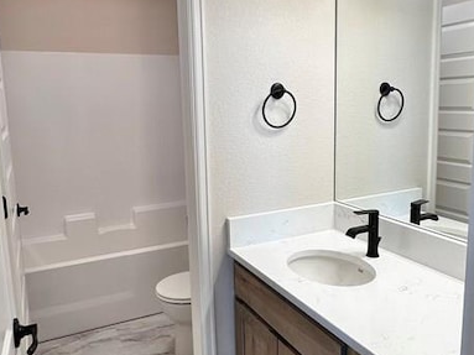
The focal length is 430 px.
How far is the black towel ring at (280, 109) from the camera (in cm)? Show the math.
Endpoints: (277, 82), (278, 131)
True span: about 21.3 cm
Span in pixels = sqrt((278 - 277)^2 + (131 - 82)^2) = 49 px
Depth = focal length * true span / span in pixels = 430 * 21.3 / 49 = 186.9 cm
